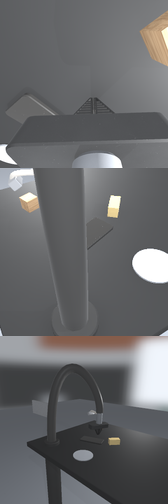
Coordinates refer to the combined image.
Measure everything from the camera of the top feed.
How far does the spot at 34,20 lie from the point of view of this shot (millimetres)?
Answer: Around 104 millimetres
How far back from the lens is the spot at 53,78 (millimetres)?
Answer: Around 138 millimetres
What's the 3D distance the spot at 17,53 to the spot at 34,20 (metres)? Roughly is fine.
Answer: Around 0.05 metres
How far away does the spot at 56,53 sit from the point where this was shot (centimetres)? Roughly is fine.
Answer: Around 12 centimetres
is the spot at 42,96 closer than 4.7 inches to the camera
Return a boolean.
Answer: False
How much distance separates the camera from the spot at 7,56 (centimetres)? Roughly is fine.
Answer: Around 13 centimetres
